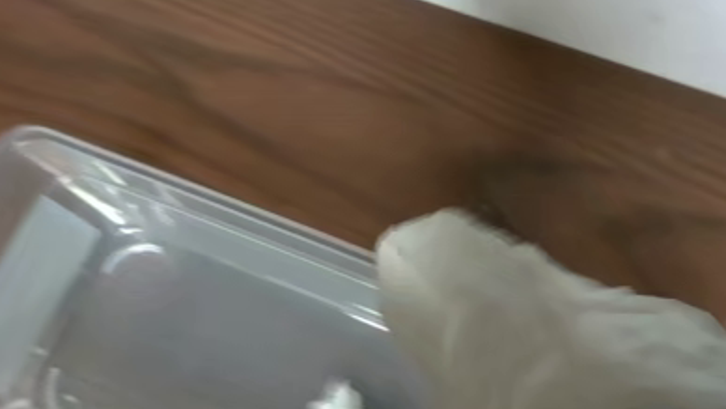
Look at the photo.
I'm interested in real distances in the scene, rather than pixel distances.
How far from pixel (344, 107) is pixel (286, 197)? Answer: around 64 millimetres
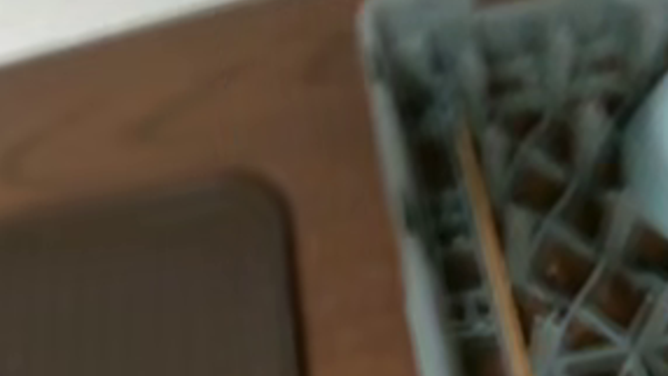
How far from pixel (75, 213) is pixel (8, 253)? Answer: around 53 millimetres
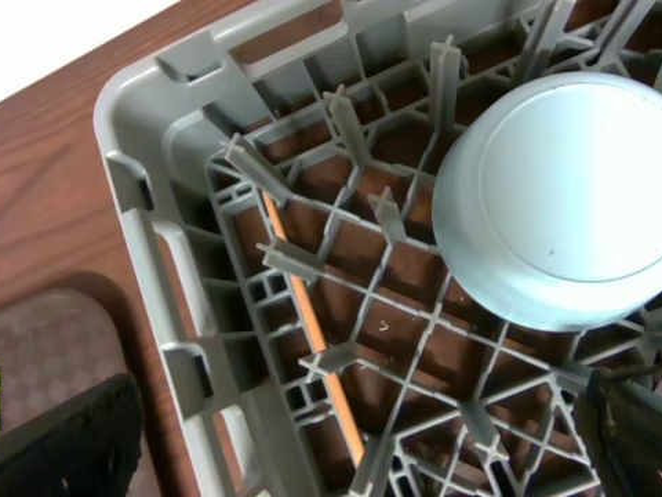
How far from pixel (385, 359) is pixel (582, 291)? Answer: around 129 millimetres
